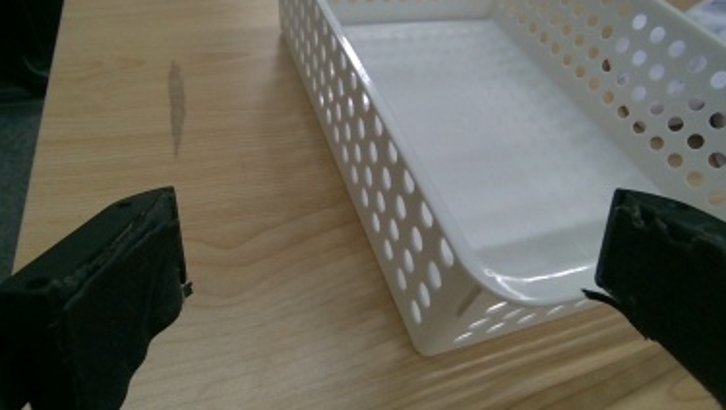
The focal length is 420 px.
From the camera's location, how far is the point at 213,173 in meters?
0.22

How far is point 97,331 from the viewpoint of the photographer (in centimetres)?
6.2

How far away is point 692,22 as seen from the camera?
0.782 ft

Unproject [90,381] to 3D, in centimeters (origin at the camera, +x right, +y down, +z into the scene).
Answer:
(-4.0, 2.6, 6.0)

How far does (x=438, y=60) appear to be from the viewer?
32.3 centimetres

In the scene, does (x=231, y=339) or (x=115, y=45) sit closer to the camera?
(x=231, y=339)

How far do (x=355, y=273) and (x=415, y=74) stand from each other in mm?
172

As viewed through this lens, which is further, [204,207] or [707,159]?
[707,159]

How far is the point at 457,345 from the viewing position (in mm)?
174

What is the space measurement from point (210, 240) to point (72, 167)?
8.8cm

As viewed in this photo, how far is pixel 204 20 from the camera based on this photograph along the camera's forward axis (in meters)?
0.32

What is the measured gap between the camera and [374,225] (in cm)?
19.6

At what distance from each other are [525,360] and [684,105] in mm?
179

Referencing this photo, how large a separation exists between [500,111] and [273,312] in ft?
0.68

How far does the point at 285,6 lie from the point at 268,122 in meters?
0.09

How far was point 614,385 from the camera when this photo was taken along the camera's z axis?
0.609 feet

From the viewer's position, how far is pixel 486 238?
0.22 metres

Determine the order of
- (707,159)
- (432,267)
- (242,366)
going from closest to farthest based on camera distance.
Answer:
(432,267)
(242,366)
(707,159)

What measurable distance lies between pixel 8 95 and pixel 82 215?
1258 millimetres

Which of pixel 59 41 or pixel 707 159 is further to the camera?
pixel 59 41

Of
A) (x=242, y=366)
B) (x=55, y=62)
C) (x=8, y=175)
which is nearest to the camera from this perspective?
(x=242, y=366)

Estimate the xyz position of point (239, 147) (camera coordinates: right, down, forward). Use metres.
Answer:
(-0.071, -0.033, 0.239)

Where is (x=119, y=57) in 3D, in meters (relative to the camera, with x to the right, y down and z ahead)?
(-0.164, -0.100, 0.273)
